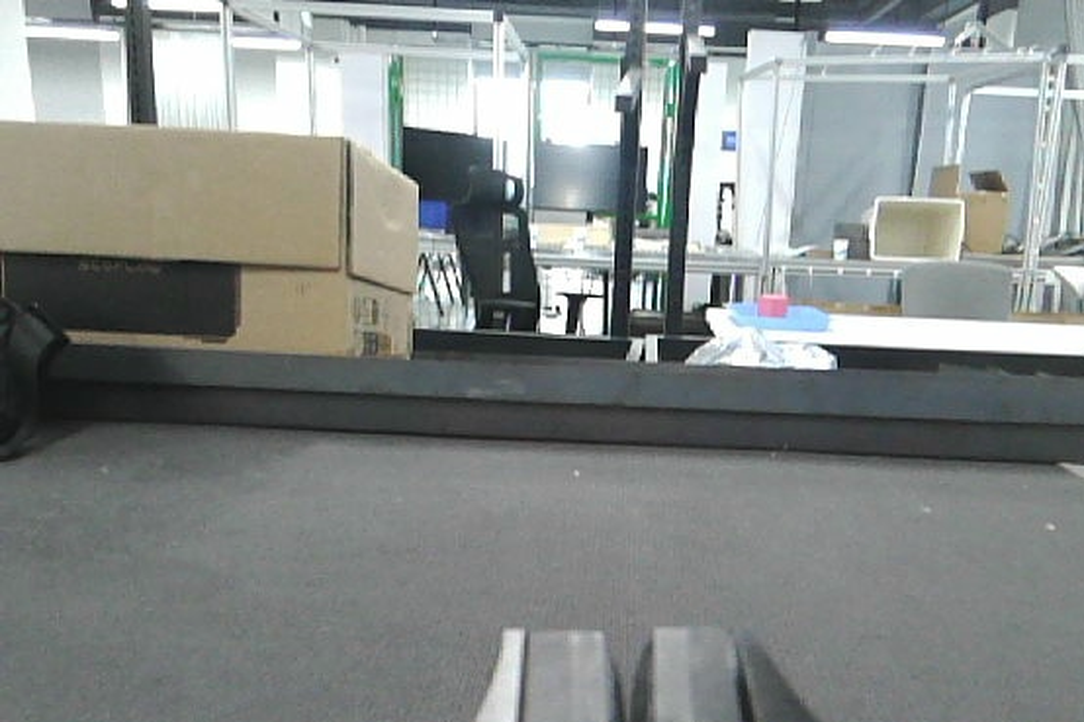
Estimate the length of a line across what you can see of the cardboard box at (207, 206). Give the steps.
True span ≈ 19.6 cm
Opposite edges: (201, 335), (212, 132)
Span in the image = sqrt((212 - 201)^2 + (335 - 132)^2) = 203 px
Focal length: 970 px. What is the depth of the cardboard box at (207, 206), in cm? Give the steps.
Depth = focal length * true span / span in the image = 970 * 19.6 / 203 = 93.7 cm
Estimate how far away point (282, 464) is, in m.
0.840
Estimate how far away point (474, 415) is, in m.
0.948
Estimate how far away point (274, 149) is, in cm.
93.2
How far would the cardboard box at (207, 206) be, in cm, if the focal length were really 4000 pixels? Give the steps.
Depth = focal length * true span / span in the image = 4000 * 19.6 / 203 = 386.2 cm
